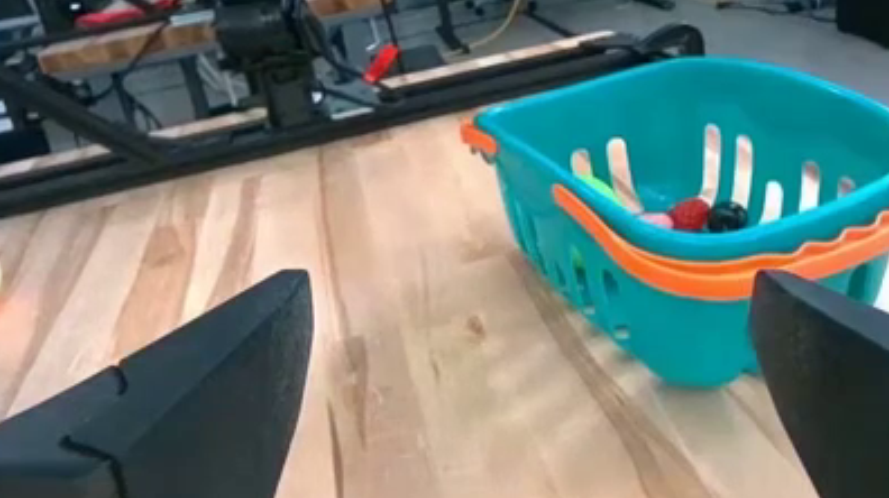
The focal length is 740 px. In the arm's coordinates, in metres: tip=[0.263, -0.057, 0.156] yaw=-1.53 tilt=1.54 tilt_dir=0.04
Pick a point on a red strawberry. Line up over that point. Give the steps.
Red strawberry: at (690, 214)
Where the gripper would land: below the picture
Gap right in the picture ≈ 0.089 m
Gap up in the picture ≈ 0.289 m
Picture right, in the arm's axes = (cos(yaw), sin(yaw)) = (cos(-1.53), sin(-1.53)) = (0.041, -0.999)
Picture up, in the arm's axes = (-sin(yaw), cos(yaw)) = (0.999, 0.041)
Move = gap right × picture right + gap up × picture up = 0.089 × (0.041, -0.999) + 0.289 × (0.999, 0.041) = (0.292, -0.077) m
Target = tip + move = (0.263, -0.057) + (0.292, -0.077) = (0.555, -0.134) m
Distance to move = √(0.292² + (-0.077)²) = 0.302 m
Lined up already (within 0.02 m)? 0.302 ≥ 0.02, so no
